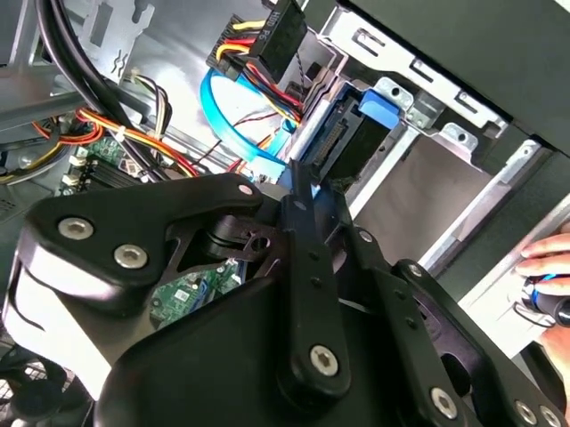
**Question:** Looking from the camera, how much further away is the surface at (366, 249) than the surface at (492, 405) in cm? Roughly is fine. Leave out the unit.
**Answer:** 4

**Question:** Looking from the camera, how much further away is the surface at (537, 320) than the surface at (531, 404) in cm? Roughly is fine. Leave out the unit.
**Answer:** 30

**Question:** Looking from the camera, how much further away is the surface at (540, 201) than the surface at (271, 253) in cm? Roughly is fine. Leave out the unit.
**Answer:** 4

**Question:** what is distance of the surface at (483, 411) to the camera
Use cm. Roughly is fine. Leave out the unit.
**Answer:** 8

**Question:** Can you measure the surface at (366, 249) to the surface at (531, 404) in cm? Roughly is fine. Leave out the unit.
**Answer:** 6

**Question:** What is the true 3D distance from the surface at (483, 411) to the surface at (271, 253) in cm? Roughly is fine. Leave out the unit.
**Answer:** 7

